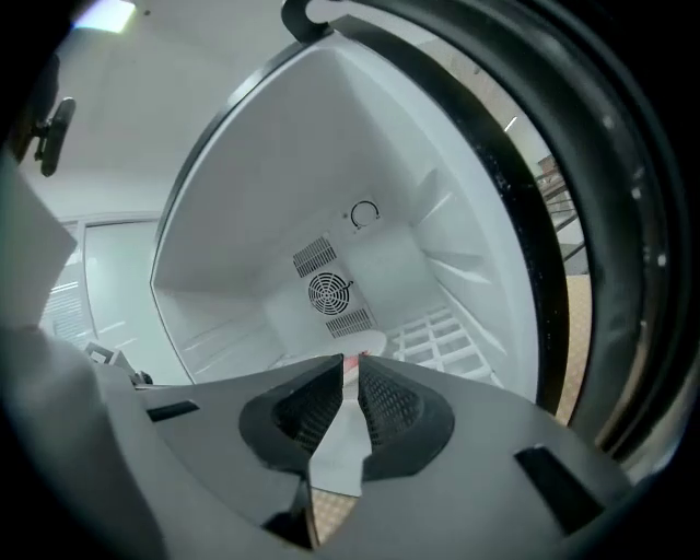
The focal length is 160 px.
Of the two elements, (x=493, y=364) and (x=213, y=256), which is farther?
(x=213, y=256)

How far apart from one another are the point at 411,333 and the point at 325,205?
232 mm

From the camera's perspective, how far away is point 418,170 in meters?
0.076

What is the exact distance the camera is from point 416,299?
258 mm

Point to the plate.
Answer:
(372, 343)

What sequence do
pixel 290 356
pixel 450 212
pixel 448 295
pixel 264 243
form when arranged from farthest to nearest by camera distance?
1. pixel 290 356
2. pixel 264 243
3. pixel 448 295
4. pixel 450 212

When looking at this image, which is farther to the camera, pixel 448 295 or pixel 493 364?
pixel 448 295

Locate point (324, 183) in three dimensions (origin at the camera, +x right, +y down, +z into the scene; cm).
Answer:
(-3.4, -11.9, 19.3)

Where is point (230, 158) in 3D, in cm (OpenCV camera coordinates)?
(-9.5, -9.3, 9.6)

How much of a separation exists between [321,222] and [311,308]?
16.8cm

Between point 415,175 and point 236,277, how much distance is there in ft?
1.236

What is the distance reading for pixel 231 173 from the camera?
0.360 feet

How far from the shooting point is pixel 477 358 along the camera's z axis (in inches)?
4.02

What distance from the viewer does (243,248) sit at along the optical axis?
0.244 m

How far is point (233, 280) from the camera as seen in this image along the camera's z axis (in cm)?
31.0

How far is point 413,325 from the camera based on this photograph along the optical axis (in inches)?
8.23

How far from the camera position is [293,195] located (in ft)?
0.616

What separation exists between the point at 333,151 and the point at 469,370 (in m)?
0.226
